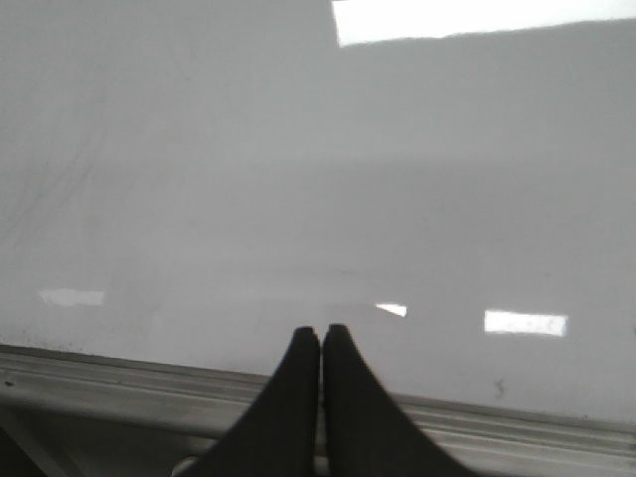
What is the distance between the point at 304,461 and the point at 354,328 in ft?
0.326

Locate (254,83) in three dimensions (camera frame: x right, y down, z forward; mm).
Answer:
(-24, -52, 177)

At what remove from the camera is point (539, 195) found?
0.162m

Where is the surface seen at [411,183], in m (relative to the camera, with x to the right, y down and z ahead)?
(0.031, -0.016, 0.168)

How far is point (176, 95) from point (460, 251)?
0.117 metres

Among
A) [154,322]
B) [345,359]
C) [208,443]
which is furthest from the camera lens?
[208,443]

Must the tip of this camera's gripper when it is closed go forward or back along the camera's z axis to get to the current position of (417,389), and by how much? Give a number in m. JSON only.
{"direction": "forward", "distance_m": 0.037}

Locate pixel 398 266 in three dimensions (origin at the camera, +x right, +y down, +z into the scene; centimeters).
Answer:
(2.6, 1.3, 16.6)

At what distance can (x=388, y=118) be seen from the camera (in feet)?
0.558

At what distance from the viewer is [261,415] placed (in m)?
0.077

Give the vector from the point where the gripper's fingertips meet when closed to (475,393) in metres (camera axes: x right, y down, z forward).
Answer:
(0.047, 0.019, 0.035)

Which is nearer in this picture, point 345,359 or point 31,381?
point 345,359

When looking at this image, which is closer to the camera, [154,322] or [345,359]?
[345,359]

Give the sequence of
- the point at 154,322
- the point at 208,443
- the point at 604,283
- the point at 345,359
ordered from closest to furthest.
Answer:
the point at 345,359
the point at 604,283
the point at 154,322
the point at 208,443

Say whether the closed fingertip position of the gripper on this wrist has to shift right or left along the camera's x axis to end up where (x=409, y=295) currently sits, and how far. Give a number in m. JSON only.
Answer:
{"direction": "right", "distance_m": 0.029}

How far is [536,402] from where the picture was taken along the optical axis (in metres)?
0.150

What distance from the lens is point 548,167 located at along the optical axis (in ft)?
0.531

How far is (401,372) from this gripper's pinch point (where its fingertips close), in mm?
49

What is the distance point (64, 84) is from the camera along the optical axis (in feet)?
0.611

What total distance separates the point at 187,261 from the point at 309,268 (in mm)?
46

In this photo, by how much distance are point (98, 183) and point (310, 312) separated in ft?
0.313

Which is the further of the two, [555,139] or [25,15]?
[25,15]

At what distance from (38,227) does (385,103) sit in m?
0.139

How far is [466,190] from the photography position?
0.543 feet

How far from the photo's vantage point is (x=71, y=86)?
186 mm

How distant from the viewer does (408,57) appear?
16.8 cm

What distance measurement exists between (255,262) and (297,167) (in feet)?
0.123
